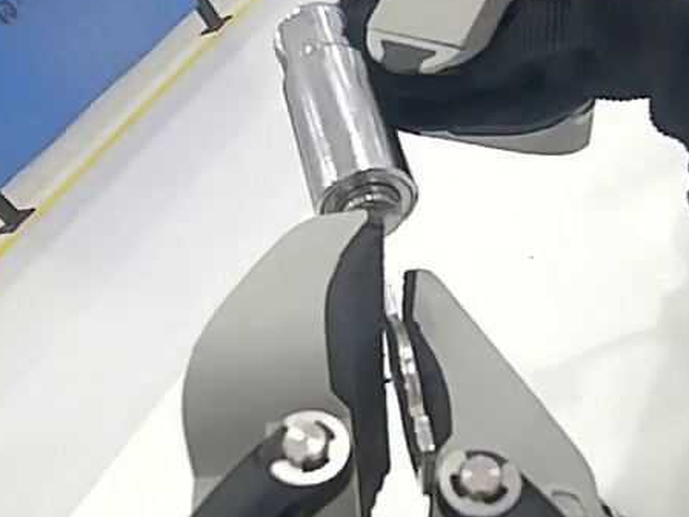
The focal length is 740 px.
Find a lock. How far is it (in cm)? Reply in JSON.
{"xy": [343, 122], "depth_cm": 13.7}
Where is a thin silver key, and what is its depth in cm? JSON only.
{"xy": [402, 371], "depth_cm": 11.8}
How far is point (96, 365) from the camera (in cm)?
189.7
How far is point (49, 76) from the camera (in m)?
3.079
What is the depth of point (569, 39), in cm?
13.3
